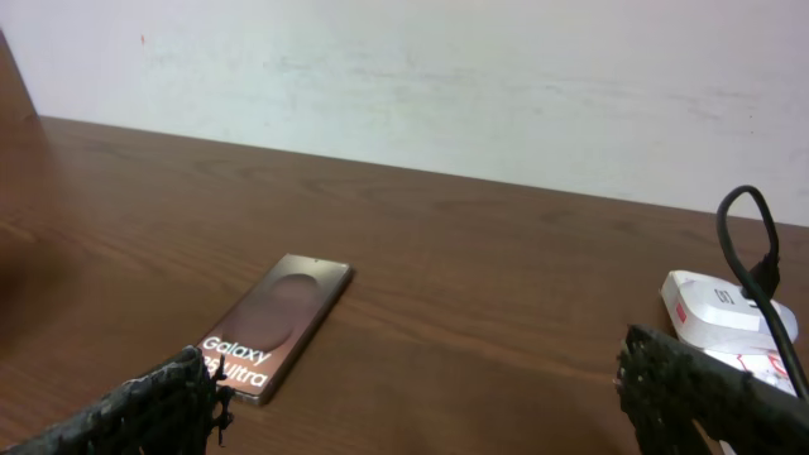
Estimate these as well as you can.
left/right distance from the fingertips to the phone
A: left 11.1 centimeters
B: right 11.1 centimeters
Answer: A
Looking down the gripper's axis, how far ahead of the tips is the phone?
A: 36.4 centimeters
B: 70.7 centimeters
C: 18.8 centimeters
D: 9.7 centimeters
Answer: C
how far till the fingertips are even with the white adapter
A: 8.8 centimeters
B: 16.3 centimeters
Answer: B
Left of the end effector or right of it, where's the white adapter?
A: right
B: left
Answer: A
